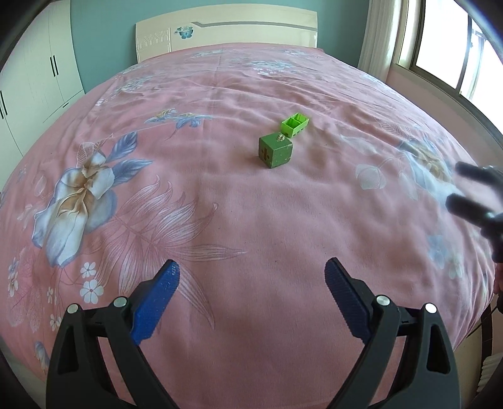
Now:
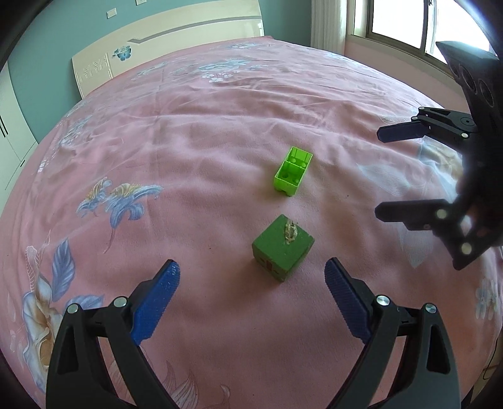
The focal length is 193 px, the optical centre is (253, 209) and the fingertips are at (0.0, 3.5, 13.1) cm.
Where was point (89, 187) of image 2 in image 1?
[157, 111]
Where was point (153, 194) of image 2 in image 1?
[208, 118]
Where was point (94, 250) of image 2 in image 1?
[156, 138]
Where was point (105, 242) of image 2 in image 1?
[168, 134]
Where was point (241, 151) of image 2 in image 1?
[267, 112]
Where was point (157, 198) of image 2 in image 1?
[211, 120]
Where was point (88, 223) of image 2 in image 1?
[156, 125]
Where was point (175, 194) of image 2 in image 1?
[222, 121]
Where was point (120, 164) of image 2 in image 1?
[186, 104]
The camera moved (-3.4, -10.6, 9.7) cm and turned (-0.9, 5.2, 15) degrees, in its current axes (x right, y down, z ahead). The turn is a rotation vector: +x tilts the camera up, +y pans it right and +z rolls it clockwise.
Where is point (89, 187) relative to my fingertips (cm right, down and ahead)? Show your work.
In image 1: (157, 111)
Lens distortion: too large to triangulate
Depth by eye: about 19.1 cm
Right of the camera: about -22.5 cm
Down from the camera: about -3.0 cm
From the fingertips = (right, down, depth) - fingertips = (-22.5, -3.0, 19.1) - (0.0, 3.5, 13.1) = (-22.5, -6.5, 6.0) cm
Would the fingertips close on that exact spot? no
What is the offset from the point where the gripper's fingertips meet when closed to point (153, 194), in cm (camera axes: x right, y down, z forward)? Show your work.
In image 1: (208, 118)
Lens distortion: too large to triangulate
Depth by eye: about 17.0 cm
Right of the camera: about -9.8 cm
Down from the camera: about -1.5 cm
From the fingertips = (right, down, depth) - fingertips = (-9.8, -1.5, 17.0) - (0.0, 3.5, 13.1) = (-9.8, -5.0, 3.9) cm
Would the fingertips close on that exact spot? no
